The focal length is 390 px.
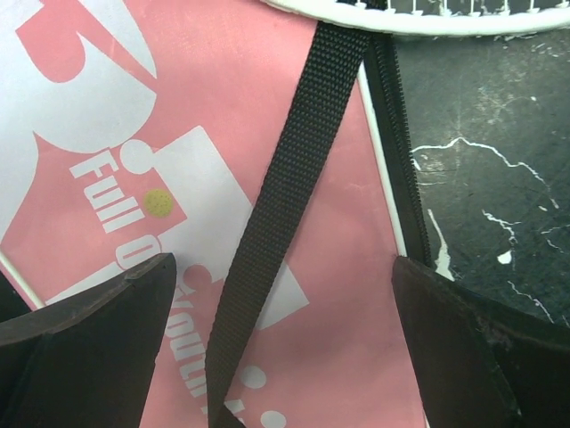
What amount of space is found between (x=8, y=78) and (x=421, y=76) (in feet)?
0.505

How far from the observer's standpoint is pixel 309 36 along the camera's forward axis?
0.138m

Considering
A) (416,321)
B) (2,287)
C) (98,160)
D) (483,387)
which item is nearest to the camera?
(483,387)

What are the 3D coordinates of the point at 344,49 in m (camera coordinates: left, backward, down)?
(-0.021, -0.138, -0.059)

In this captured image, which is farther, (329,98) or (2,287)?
(2,287)

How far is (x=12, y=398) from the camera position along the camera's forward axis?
6.3cm

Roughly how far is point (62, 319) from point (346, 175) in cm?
10.5

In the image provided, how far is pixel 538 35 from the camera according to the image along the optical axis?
13.8 cm

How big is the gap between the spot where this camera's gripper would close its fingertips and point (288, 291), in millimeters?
20

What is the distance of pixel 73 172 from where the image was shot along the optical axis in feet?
0.495

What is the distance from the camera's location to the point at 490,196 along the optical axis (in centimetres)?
15.4

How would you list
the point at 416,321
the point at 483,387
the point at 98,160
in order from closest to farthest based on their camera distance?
the point at 483,387 → the point at 416,321 → the point at 98,160

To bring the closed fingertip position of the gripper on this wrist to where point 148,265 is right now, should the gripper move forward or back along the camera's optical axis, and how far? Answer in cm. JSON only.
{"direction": "back", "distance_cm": 2.0}

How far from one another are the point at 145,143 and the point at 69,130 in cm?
2.9

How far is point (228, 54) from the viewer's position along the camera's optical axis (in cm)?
13.8

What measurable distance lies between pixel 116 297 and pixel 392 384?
12.5 cm

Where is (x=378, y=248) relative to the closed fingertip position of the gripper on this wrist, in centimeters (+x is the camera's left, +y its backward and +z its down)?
(-3.9, -0.8, -0.5)

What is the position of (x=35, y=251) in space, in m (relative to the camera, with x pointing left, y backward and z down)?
(0.105, -0.161, 0.016)

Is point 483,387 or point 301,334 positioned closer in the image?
point 483,387

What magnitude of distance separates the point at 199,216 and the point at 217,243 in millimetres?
14

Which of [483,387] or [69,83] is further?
[69,83]

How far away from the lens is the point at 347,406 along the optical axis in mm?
170

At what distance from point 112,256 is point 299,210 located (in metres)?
0.079

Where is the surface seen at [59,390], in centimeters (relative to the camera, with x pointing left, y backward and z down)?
(4.4, -7.5, 3.4)

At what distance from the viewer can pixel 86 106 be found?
0.471 ft

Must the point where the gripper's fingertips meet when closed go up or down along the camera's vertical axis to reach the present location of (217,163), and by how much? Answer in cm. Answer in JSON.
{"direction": "up", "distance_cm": 3.8}

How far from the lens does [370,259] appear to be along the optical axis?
15.9cm
